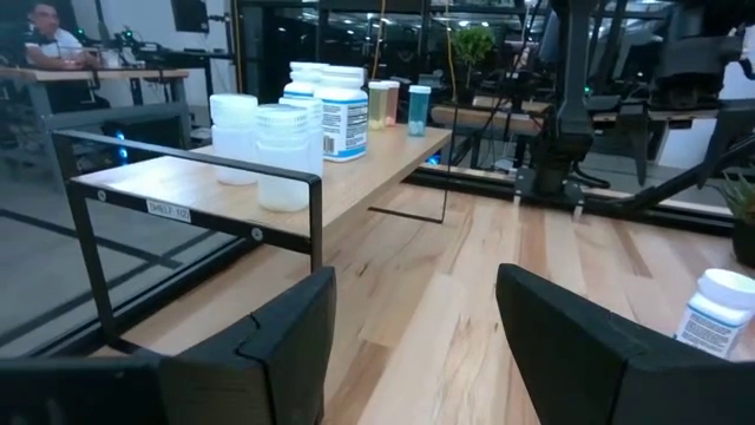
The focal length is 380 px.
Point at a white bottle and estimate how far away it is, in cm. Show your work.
Position in the image: (342, 95)
Opposite edges: (341, 66), (341, 161)
Size in the image = 161 - 66 = 95 px
Actual size ≈ 8.3 cm
Distance = focal length × actual size / size in the image = 380 × 8.3 / 95 = 33.2 cm
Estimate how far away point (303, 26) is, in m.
3.98
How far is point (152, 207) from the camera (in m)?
0.24
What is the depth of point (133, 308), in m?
0.35
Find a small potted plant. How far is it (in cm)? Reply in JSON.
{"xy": [737, 190], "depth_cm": 52.8}
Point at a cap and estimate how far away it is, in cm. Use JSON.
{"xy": [415, 89], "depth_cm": 47.9}
